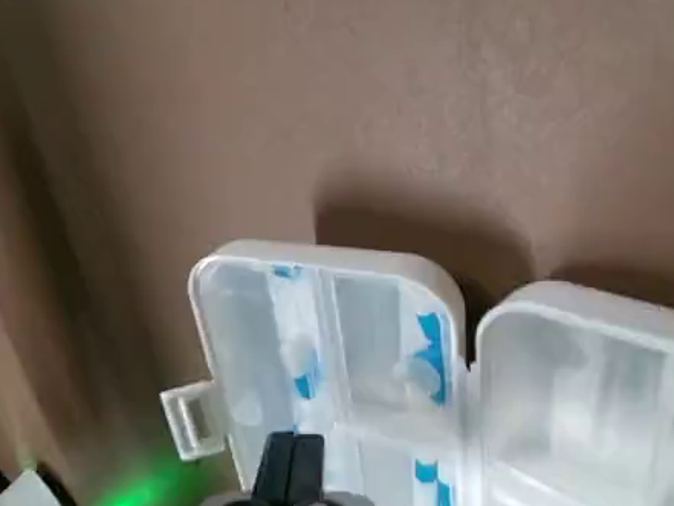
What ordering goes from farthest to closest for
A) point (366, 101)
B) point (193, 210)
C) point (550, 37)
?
1. point (193, 210)
2. point (366, 101)
3. point (550, 37)

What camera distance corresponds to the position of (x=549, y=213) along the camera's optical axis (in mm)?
124

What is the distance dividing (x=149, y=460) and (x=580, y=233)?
0.353m

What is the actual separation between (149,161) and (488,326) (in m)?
0.153

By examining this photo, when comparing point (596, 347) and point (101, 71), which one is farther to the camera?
point (101, 71)

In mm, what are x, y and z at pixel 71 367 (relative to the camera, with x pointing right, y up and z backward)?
(-192, -83, -424)

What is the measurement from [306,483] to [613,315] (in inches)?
2.70

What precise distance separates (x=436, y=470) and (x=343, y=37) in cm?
11.6

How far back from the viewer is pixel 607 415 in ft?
0.390

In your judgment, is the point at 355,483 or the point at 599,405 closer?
the point at 599,405

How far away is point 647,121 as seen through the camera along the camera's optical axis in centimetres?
10.4

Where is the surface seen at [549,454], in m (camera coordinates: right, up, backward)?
(0.048, -0.045, -0.132)

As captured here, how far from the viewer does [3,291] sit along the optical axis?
0.463 m

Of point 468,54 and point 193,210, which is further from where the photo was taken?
point 193,210

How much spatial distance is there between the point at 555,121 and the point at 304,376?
0.344 ft

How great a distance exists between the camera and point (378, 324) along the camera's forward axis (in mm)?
156

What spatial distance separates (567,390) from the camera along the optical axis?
0.122 meters

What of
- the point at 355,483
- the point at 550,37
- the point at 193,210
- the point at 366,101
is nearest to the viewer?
the point at 550,37

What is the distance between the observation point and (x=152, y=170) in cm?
22.8

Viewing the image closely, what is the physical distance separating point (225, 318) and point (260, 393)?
0.028 m

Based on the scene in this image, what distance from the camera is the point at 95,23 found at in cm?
21.1

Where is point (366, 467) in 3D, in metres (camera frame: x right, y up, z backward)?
(0.009, -0.066, -0.182)

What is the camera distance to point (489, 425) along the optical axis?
0.459 feet
